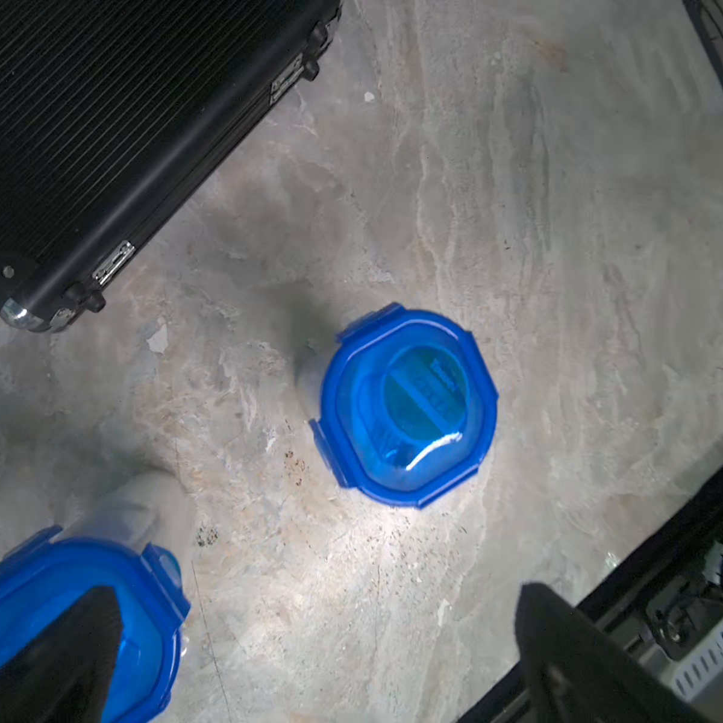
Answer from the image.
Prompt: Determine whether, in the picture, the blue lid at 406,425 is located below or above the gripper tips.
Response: above

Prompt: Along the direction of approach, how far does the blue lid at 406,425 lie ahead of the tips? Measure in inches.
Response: 3.7

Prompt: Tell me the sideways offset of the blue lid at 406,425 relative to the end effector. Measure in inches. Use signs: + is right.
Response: 1.7

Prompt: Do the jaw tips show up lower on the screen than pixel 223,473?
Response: yes

